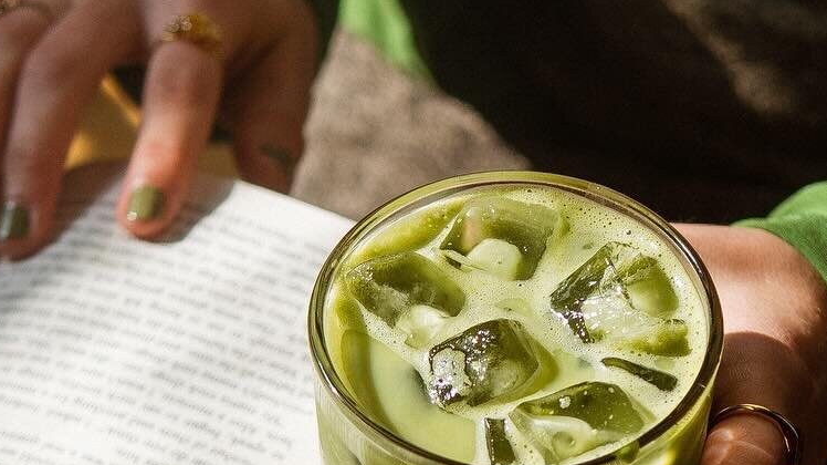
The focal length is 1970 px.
For the ice cube at 624,302, the width is 29 mm.
Seen from the camera, the ice cube at 624,302 lies at a depth of 430 mm.
From the lens, the green drink at 498,421 is about 412 mm away.
